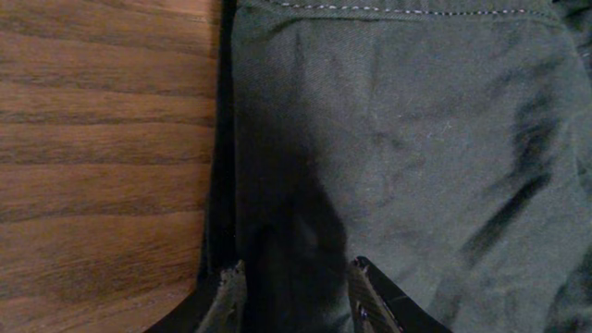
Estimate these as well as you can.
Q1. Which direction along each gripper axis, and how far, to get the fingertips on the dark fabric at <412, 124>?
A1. right: 5 cm, up: 3 cm, forward: 5 cm

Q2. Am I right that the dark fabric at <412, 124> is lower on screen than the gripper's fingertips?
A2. no

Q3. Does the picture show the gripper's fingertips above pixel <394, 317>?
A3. yes

